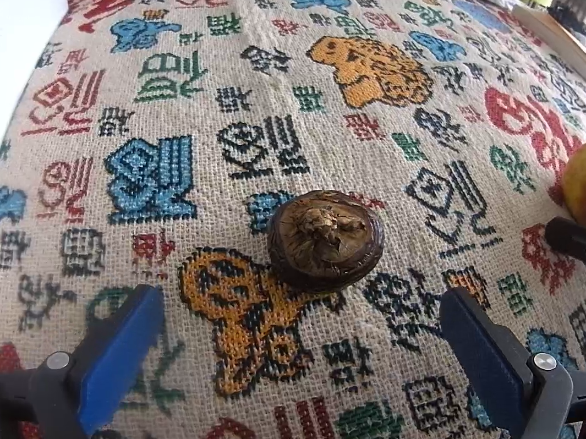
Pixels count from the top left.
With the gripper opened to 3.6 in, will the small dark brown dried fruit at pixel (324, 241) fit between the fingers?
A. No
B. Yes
B
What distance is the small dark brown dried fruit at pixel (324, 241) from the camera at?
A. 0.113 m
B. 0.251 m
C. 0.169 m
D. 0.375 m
A
